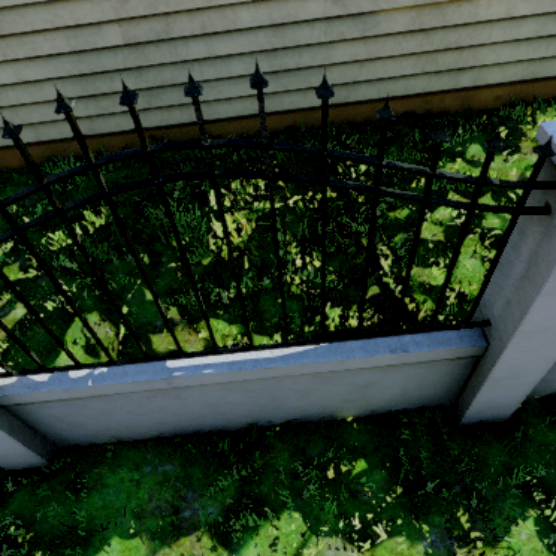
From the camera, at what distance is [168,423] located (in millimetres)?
3430

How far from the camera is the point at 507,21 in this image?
4766 millimetres

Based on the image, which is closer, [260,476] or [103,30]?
[260,476]

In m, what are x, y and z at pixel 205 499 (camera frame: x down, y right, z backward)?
(1.50, -0.51, -3.38)

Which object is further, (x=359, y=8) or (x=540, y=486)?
(x=359, y=8)

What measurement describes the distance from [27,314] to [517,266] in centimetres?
402

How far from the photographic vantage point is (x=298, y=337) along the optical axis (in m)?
4.05

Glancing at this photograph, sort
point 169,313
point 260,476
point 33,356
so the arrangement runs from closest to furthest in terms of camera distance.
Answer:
point 33,356 → point 260,476 → point 169,313

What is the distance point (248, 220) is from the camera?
4.71m

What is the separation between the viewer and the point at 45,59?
455 cm

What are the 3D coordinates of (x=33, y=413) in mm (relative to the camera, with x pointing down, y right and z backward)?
(863, -1587, -3092)

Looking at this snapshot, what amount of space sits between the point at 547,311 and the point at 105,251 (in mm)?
3779

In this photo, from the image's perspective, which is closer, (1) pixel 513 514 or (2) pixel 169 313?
(1) pixel 513 514

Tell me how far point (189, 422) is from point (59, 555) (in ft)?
3.81

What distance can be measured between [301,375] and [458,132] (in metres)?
3.83

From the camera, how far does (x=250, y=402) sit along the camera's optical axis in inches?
128

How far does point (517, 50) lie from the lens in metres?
5.03

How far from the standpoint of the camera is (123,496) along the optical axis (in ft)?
11.2

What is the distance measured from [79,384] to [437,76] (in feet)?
15.5

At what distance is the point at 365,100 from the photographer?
211 inches

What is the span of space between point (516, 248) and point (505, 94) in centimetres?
401

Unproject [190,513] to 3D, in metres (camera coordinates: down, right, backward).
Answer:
(1.57, -0.60, -3.33)

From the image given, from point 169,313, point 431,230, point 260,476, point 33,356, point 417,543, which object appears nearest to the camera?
point 33,356
